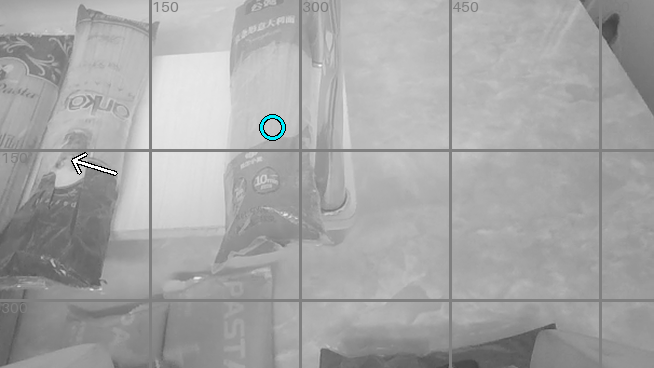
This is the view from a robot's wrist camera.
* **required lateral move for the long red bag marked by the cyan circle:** Left
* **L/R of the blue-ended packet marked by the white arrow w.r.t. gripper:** Left
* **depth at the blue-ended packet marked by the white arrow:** 316 millimetres
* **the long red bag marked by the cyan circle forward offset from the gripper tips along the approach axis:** 229 millimetres
